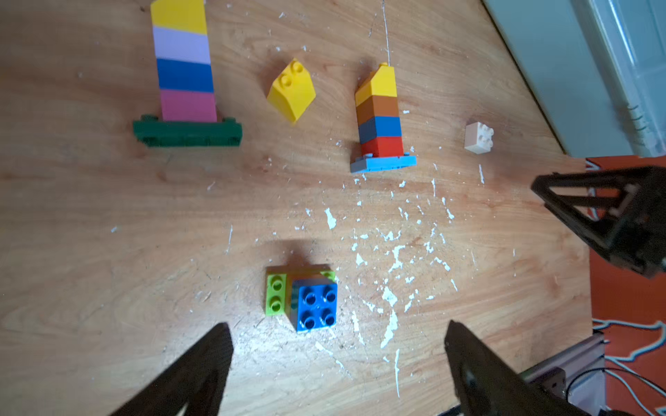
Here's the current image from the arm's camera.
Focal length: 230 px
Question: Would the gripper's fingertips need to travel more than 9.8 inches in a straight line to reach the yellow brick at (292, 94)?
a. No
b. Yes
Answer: a

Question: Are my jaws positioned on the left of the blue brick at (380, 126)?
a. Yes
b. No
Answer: a

